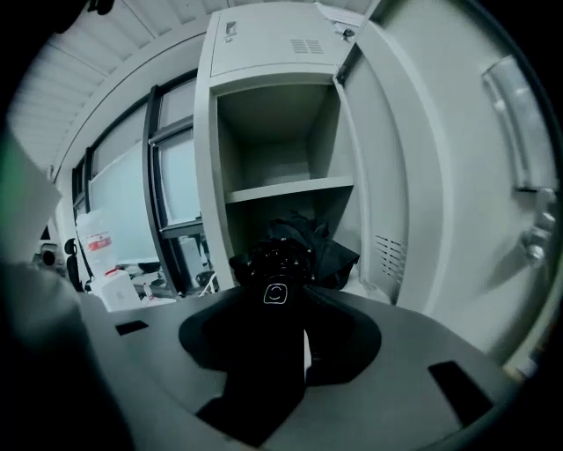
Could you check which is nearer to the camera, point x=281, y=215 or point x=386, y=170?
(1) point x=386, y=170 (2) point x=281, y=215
1

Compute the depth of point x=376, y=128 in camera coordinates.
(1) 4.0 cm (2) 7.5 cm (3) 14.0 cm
3

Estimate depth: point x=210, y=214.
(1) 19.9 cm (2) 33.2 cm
1

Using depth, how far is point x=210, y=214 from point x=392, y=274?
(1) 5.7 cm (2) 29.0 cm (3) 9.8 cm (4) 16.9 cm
2

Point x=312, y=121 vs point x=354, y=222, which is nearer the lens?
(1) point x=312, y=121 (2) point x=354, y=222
2

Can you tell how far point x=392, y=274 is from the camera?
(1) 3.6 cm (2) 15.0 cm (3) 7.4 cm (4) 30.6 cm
2

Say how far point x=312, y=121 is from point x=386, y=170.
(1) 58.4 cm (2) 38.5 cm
2

